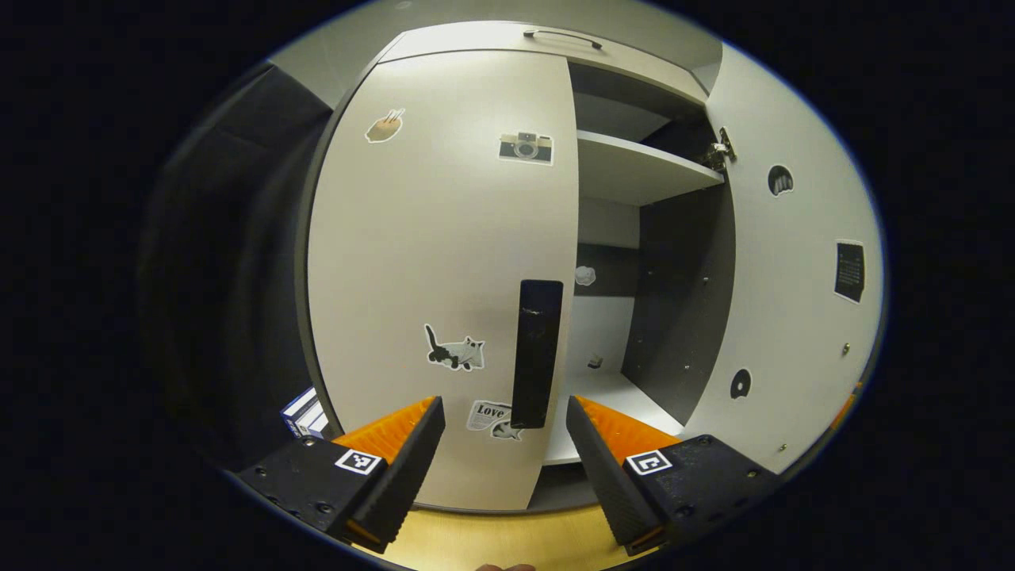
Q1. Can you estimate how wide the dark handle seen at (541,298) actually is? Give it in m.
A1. Around 0.028 meters, I'd say.

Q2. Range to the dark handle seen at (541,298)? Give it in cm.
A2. Around 17.0 centimeters.

